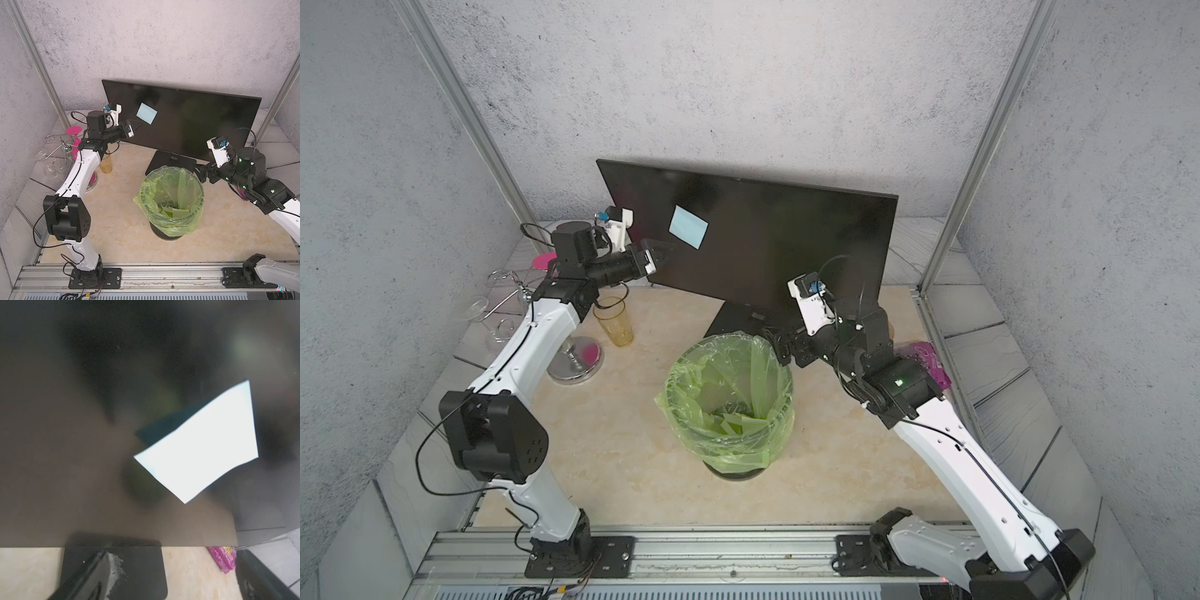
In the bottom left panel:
In the wrist view, how should the gripper be shifted to sit in line with the note at <201, 445>? Answer in a sentence.

The offset is 3 cm to the right and 4 cm up.

How far ahead of your fingertips is the note at <201, 445>, counting only the way the gripper faces? Tell me briefly.

The note at <201, 445>: 5 cm.

